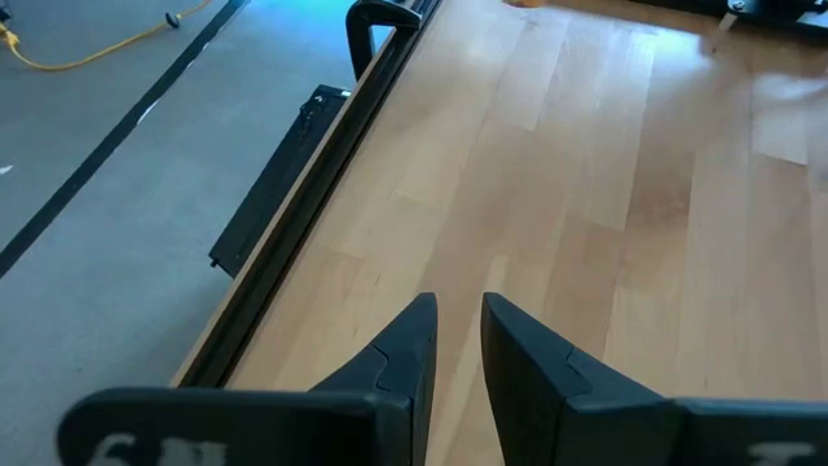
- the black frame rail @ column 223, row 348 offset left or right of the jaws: 14.7 cm to the left
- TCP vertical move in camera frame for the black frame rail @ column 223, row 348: down
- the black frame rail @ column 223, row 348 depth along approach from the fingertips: 15.0 cm
